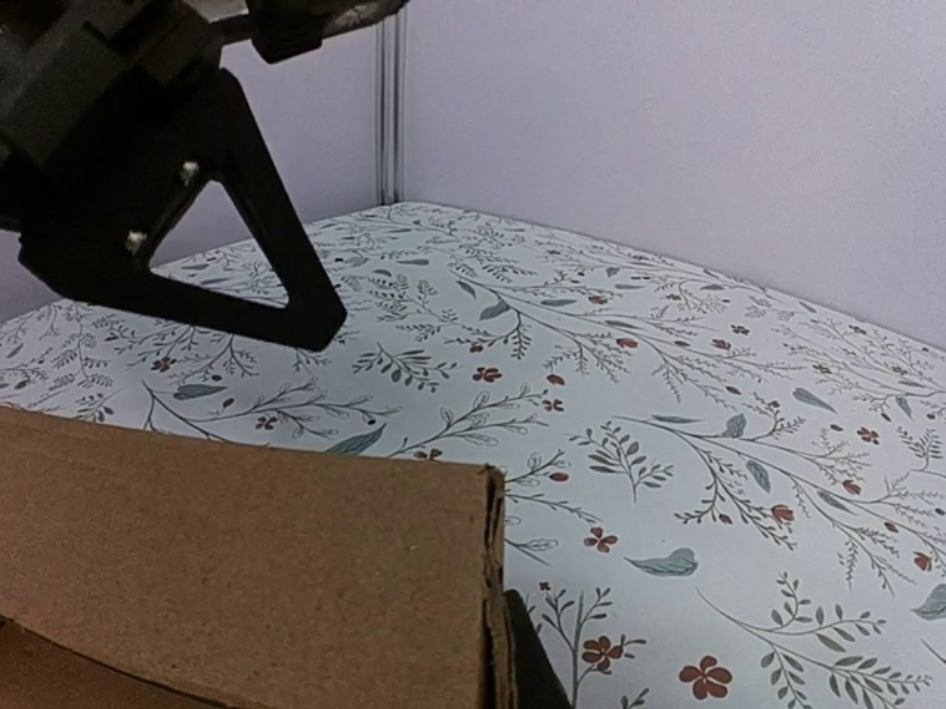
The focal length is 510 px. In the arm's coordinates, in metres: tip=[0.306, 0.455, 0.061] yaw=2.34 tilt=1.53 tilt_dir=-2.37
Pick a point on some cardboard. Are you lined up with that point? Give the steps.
Cardboard: pixel (182, 572)
Where the gripper would land if lowered straight down: (480, 610)
Error right in the image ≈ -0.042 m
Error up in the image ≈ -0.022 m (measured parallel to the ground, though from here the point appears above the landing spot)
Image right, in the arm's axes = (cos(yaw), sin(yaw)) = (cos(2.34), sin(2.34)) = (-0.696, 0.718)
Image up, in the arm's axes = (-sin(yaw), cos(yaw)) = (-0.718, -0.696)
Move = error right × image right + error up × image up = -0.042 × (-0.696, 0.718) + (-0.022) × (-0.718, -0.696) = (0.045, -0.015) m
Target = tip + move = (0.306, 0.455) + (0.045, -0.015) = (0.351, 0.440) m
Distance to move = √(0.045² + (-0.015)²) = 0.047 m
Lined up (within 0.02 m)? 0.047 ≥ 0.02, so no
